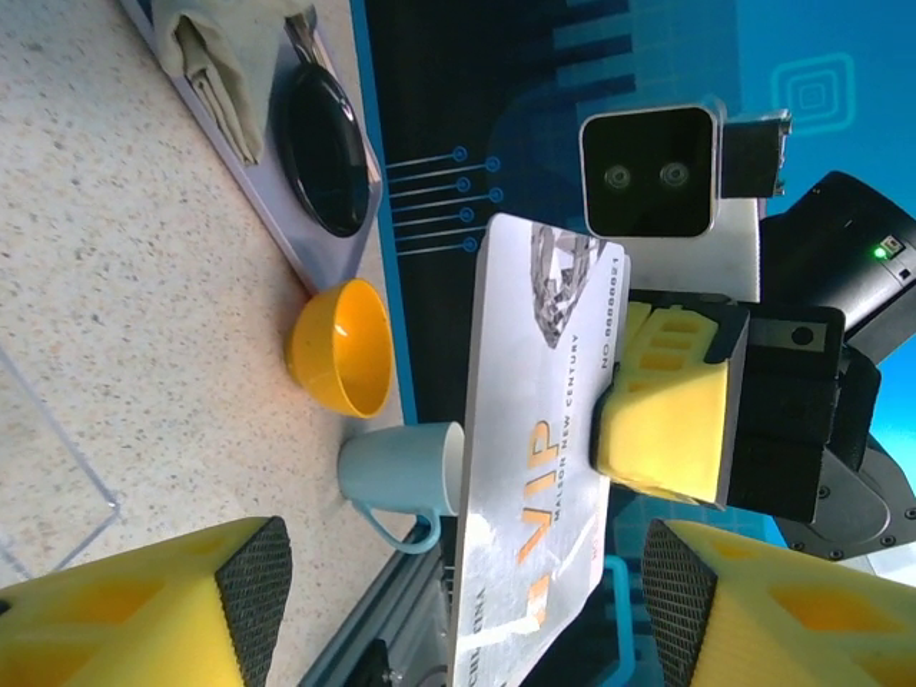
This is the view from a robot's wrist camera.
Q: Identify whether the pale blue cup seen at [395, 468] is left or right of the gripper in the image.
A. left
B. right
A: A.
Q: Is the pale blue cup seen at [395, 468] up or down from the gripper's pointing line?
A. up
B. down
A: B.
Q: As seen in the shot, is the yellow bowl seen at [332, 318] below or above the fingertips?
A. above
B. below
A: A.
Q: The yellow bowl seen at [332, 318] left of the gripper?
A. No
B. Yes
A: B.
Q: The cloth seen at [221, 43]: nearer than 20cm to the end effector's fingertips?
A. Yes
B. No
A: B.
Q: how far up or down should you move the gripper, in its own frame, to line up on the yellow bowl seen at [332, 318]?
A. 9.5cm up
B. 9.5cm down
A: B.
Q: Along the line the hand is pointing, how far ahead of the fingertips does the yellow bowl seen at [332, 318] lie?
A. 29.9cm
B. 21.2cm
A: A.
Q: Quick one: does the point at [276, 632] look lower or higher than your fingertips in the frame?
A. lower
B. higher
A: A.
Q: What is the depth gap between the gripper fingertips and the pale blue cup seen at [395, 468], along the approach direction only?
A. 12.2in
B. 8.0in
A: A.
